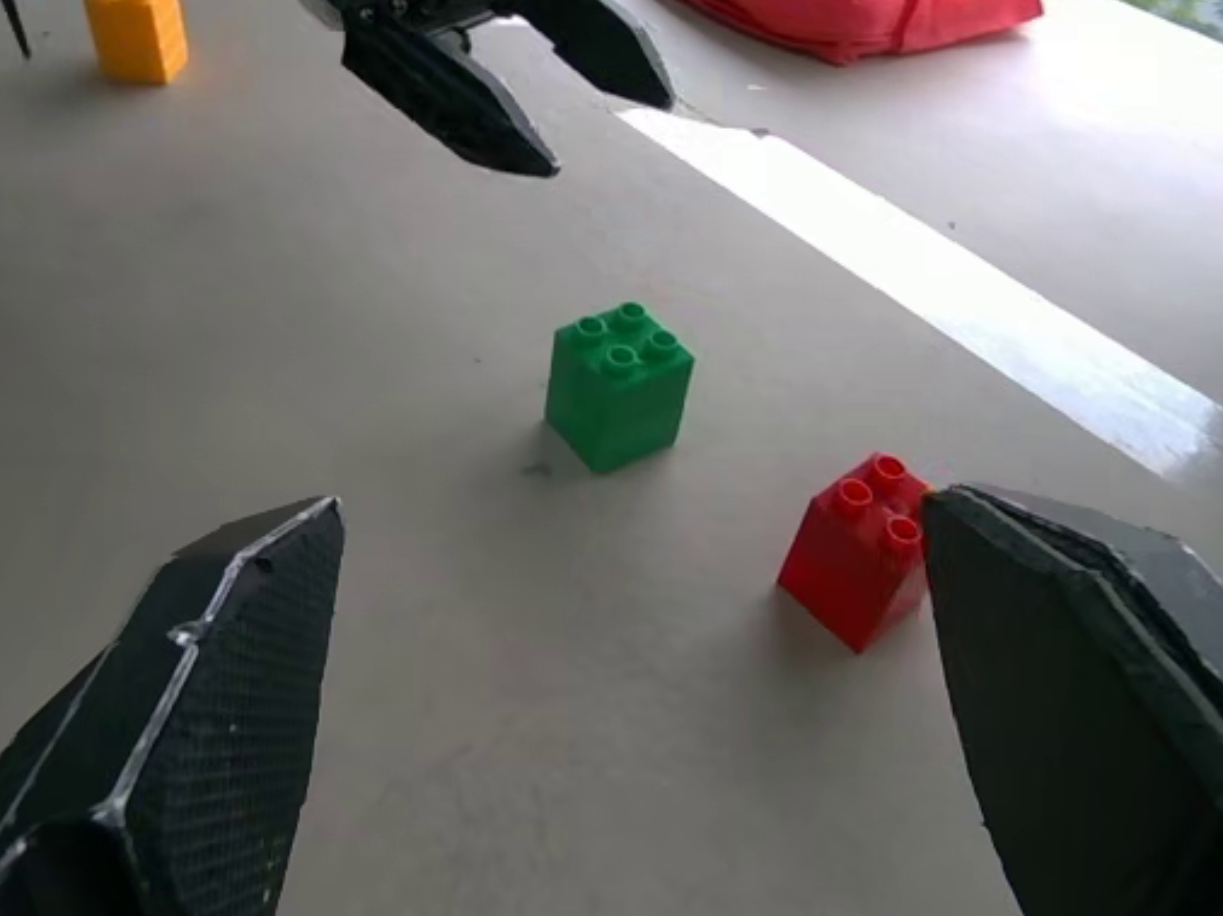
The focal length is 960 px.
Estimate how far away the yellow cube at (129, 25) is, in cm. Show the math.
True size ≈ 4.0 cm
Edges: (90, 29), (184, 21)
Size in the image = sqrt((184 - 90)^2 + (29 - 21)^2) = 94 px
Distance from the camera = focal length * true size / size in the image = 960 * 4.0 / 94 = 40.9 cm
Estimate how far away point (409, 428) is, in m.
0.30
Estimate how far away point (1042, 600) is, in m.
0.07
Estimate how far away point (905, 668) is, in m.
0.25
